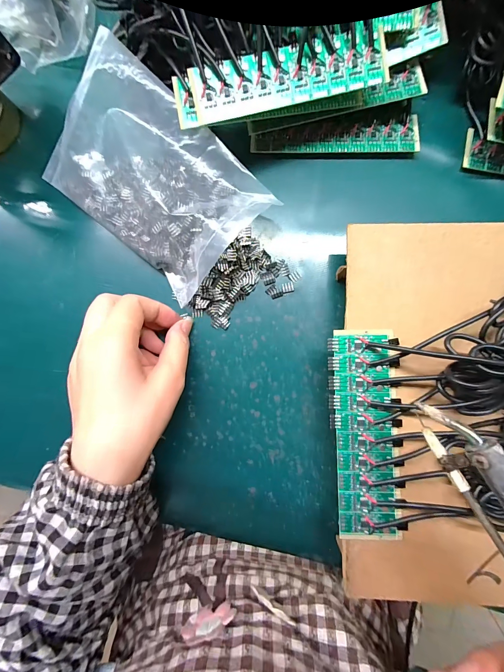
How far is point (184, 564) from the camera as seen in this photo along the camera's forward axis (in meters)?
0.27

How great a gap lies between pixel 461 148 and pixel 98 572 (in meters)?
0.42

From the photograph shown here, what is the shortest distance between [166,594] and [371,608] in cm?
19.4

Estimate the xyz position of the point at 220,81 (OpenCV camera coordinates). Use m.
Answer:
(-0.023, -0.183, 0.205)

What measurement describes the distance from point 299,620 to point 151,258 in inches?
12.28

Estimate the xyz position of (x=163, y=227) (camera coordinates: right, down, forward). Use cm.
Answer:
(-7.1, -8.7, 23.0)

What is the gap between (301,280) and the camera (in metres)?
0.24

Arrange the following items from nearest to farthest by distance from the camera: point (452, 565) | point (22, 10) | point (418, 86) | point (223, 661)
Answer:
point (223, 661) < point (452, 565) < point (418, 86) < point (22, 10)

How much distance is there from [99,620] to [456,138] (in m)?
0.48

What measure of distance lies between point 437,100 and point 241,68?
0.574 feet

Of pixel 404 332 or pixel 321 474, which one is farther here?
pixel 321 474

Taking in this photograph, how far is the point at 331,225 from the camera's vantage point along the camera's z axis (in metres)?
0.25

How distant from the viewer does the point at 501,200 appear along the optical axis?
0.791 feet

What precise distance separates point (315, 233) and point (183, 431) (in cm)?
20.2

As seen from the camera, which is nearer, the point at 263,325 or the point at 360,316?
the point at 360,316

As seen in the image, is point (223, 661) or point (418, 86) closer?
point (223, 661)

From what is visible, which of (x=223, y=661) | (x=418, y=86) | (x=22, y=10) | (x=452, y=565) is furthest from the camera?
(x=22, y=10)

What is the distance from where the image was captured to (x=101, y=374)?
0.565 ft

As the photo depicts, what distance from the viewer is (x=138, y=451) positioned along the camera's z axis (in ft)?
0.58

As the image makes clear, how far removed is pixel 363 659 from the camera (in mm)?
199

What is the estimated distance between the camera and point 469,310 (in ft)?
0.65

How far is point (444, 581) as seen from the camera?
0.19 metres

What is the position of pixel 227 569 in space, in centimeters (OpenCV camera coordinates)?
(-2.3, 21.2, 25.9)
